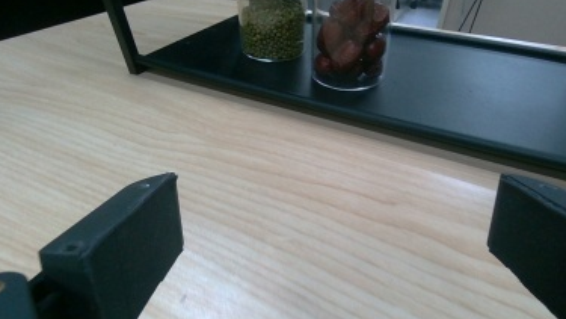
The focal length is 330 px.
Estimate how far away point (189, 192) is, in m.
0.187
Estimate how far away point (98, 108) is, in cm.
26.0
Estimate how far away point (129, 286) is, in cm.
6.7
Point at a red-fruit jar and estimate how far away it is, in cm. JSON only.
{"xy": [353, 8], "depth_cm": 23.1}
